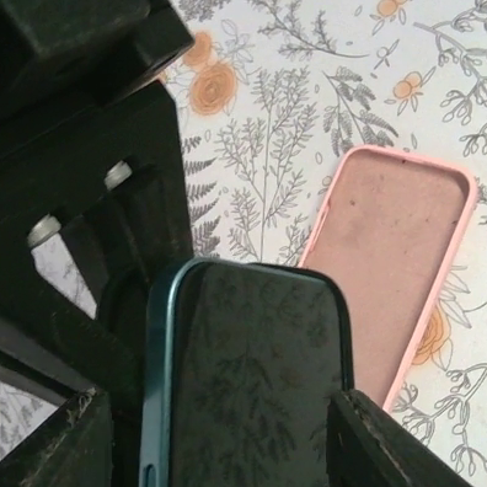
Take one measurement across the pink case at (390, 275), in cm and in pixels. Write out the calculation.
Actual span ~ 7.9 cm
Endpoints: (308, 243), (438, 295)
Span in the image = sqrt((438 - 308)**2 + (295 - 243)**2) = 140 px
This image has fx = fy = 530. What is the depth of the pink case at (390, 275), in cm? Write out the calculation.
Depth = focal length * actual span / span in the image = 530 * 7.9 / 140 = 29.9 cm
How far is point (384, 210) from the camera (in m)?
0.30
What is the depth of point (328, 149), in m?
0.33
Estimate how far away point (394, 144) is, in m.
0.30
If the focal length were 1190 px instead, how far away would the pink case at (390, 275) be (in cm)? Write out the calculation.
Depth = focal length * actual span / span in the image = 1190 * 7.9 / 140 = 67.2 cm
